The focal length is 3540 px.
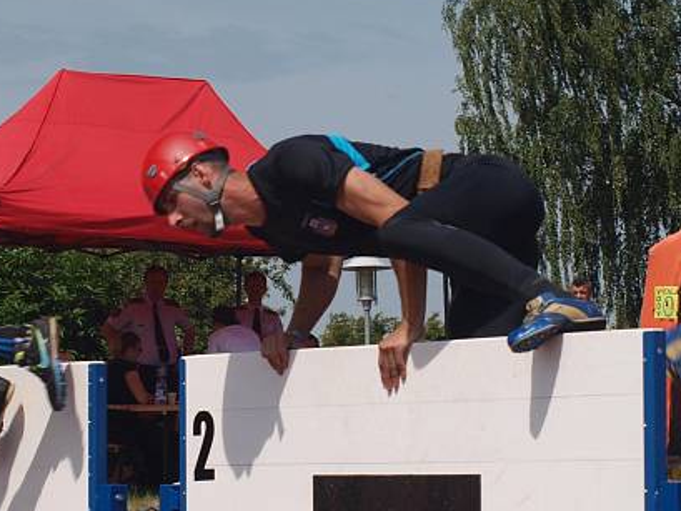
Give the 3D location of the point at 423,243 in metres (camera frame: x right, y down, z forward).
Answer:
(0.22, -0.03, 9.17)

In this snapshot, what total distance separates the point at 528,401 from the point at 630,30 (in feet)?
150

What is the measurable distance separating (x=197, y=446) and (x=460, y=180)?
3.85 ft

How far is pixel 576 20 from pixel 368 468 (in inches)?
1780

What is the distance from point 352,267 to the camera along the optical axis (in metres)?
42.3

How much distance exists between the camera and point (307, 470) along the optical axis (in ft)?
31.8

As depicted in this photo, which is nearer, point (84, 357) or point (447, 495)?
point (447, 495)

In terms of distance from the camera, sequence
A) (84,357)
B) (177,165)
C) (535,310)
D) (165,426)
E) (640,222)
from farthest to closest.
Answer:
(640,222) → (84,357) → (165,426) → (177,165) → (535,310)

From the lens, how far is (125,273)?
46.8 metres

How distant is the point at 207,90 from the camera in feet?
90.9

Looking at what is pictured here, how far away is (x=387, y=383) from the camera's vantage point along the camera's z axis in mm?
9295

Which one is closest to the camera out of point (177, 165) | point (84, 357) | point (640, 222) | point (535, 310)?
point (535, 310)

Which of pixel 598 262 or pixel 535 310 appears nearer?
pixel 535 310

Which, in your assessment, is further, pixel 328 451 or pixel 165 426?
pixel 165 426

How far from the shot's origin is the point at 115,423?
83.6 feet

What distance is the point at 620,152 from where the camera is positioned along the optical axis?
5365 cm

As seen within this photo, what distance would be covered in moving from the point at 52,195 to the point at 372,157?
47.4 ft

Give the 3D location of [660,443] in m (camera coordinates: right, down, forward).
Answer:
(0.73, 0.43, 8.05)

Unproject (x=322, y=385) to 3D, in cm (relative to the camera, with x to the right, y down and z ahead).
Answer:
(-5, 35, 964)

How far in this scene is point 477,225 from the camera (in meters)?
9.80

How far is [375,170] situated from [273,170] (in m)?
0.44

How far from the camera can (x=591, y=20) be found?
179 feet

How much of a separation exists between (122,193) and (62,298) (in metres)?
19.7
